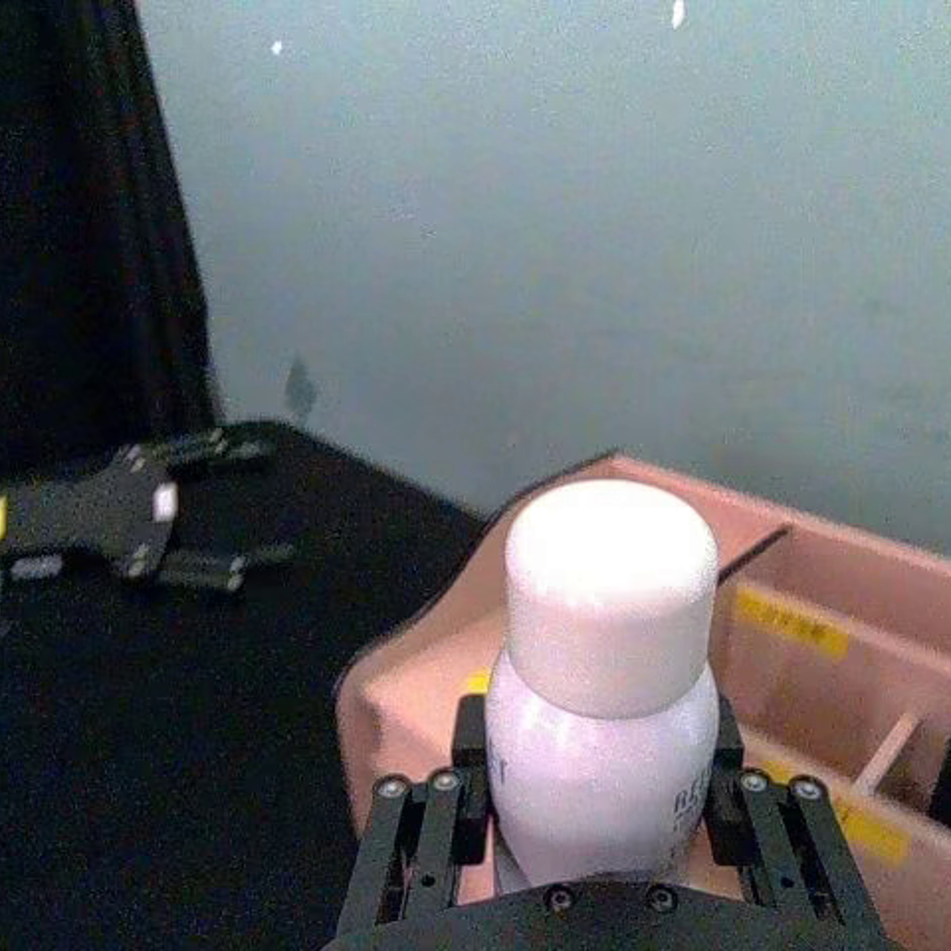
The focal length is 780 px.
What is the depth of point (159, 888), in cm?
34.0
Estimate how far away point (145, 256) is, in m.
0.909
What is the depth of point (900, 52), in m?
0.345
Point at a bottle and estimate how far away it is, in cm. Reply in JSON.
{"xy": [605, 688], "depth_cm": 11.3}
